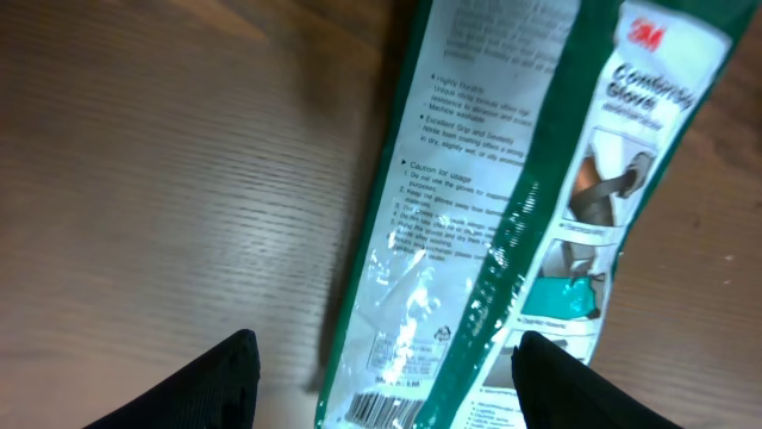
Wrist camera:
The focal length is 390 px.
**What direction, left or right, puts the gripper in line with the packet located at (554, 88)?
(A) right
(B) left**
A

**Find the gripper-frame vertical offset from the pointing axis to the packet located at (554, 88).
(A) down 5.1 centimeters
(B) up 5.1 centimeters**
B

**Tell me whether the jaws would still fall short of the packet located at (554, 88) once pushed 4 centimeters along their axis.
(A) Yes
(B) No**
A

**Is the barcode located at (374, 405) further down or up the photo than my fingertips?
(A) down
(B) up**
A

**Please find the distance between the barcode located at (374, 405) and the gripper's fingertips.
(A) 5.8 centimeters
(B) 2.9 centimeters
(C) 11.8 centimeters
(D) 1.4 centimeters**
C

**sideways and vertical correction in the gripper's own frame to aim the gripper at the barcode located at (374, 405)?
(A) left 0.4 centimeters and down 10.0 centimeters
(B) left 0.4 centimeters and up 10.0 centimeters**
A

